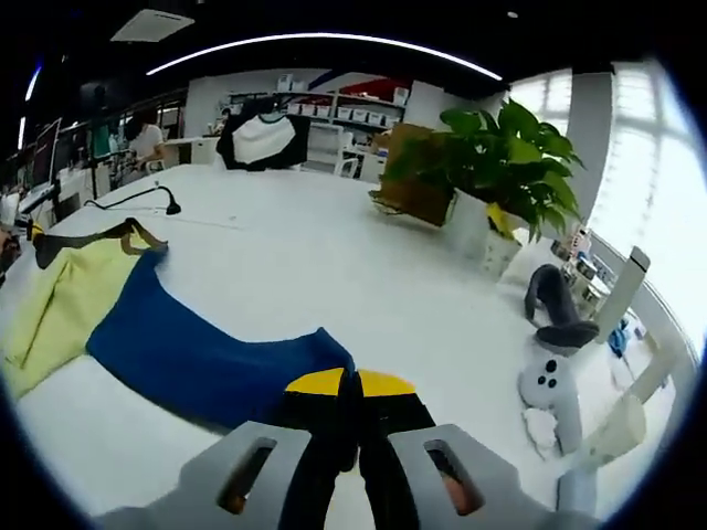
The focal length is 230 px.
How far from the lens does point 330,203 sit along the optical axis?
0.586 meters

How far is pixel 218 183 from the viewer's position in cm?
62.5

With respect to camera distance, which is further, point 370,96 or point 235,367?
point 370,96

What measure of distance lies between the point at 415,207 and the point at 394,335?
1.513 ft

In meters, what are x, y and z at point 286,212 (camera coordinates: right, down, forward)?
(-0.140, -0.113, 0.488)

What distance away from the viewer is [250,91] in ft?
13.069

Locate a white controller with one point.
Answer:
(548, 382)

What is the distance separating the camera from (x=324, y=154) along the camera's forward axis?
208.9 centimetres

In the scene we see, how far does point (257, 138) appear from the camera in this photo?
0.905 meters

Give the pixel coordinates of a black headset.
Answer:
[559, 316]

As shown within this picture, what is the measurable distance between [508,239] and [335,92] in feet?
16.789

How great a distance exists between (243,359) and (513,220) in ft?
1.510

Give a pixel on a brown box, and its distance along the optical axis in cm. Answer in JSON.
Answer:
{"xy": [413, 188], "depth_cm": 60.0}

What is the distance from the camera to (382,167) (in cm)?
249.7

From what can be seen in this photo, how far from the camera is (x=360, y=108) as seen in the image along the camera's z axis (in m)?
4.033

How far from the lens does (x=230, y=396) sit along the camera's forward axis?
0.129 metres

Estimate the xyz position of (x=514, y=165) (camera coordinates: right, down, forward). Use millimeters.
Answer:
(285, -173, 305)

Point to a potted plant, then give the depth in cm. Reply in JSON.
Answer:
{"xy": [503, 167], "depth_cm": 32.1}

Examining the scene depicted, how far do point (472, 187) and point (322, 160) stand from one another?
1.974 metres

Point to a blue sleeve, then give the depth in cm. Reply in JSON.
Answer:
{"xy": [188, 353], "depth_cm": 14.9}

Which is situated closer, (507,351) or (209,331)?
(209,331)

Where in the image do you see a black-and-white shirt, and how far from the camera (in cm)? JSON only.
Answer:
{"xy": [261, 139], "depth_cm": 90.6}

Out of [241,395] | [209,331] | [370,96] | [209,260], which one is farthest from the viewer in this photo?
[370,96]
